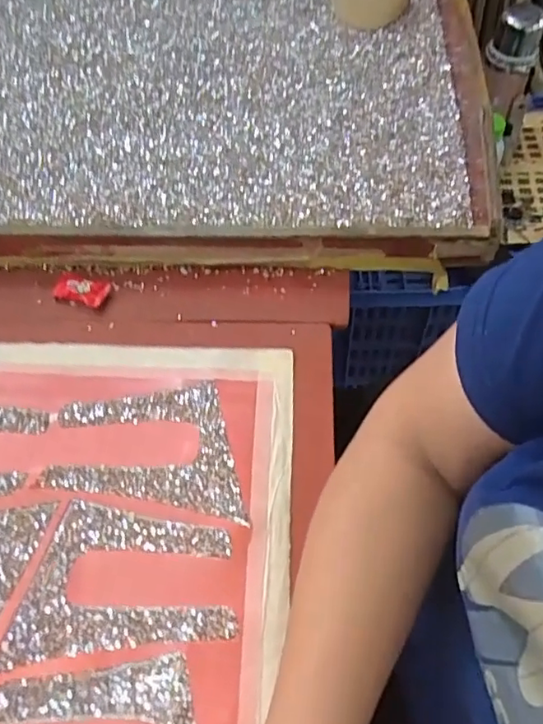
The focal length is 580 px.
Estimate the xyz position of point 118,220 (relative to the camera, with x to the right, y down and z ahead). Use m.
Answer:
(-0.142, -0.132, 0.538)

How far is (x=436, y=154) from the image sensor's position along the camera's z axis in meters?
0.56

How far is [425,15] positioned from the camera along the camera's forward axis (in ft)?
2.15

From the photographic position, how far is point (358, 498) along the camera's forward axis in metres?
0.32

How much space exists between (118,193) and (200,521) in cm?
33.2

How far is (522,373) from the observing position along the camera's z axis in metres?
0.26

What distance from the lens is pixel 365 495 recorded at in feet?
1.05

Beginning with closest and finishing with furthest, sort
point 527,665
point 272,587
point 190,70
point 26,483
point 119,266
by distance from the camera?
point 527,665 < point 272,587 < point 26,483 < point 119,266 < point 190,70

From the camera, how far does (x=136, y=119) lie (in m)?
0.61

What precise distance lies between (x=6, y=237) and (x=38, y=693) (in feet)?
1.18

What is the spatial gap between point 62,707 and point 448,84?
0.63 m

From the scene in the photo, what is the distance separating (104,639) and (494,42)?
93.0 cm

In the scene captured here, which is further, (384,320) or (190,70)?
(384,320)

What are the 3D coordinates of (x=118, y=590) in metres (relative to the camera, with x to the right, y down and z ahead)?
(-0.102, 0.153, 0.388)

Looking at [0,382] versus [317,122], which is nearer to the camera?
[0,382]

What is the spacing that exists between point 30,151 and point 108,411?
320mm

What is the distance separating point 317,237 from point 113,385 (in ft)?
0.69

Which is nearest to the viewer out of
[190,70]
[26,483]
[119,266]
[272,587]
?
[272,587]

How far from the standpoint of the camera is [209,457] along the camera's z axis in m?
0.43

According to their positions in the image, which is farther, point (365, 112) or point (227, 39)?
point (227, 39)

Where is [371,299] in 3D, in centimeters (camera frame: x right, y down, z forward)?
(14.9, -9.4, 86.1)

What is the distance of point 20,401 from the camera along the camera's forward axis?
0.46m

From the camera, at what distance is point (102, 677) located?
36.2 centimetres
